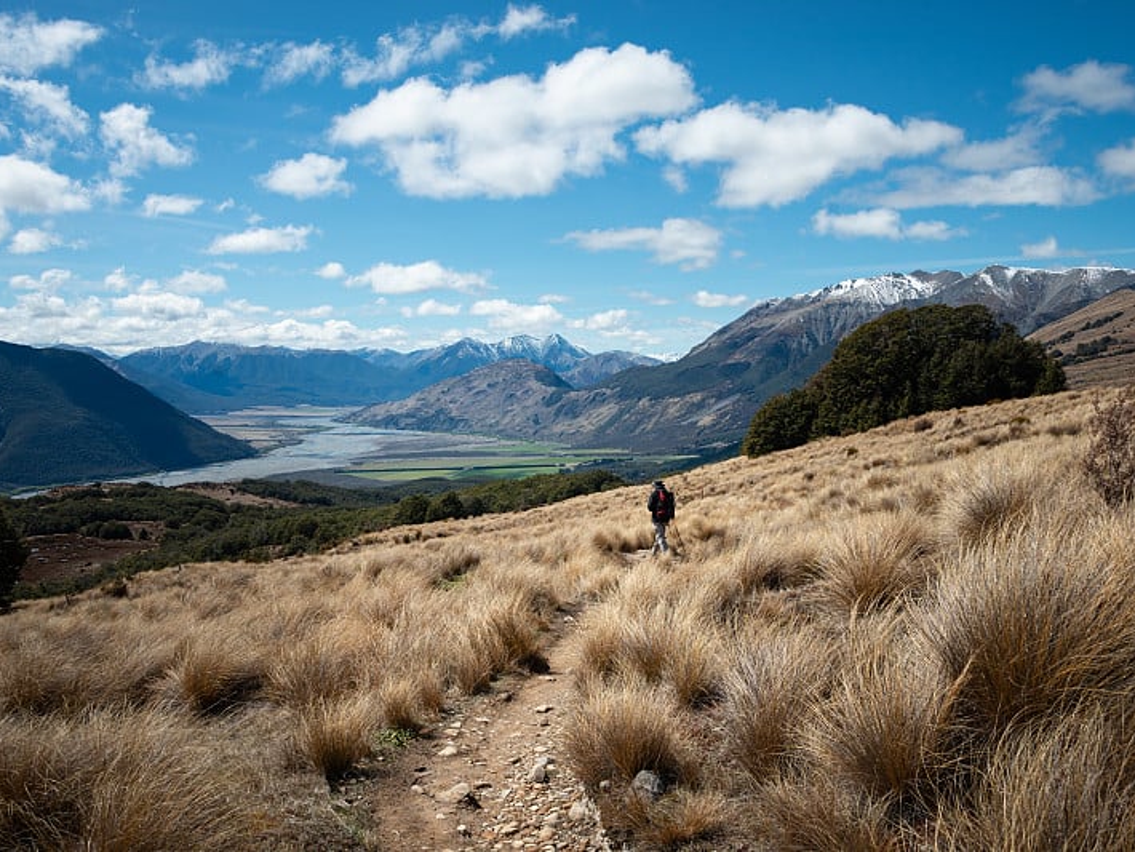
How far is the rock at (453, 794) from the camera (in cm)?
428.3
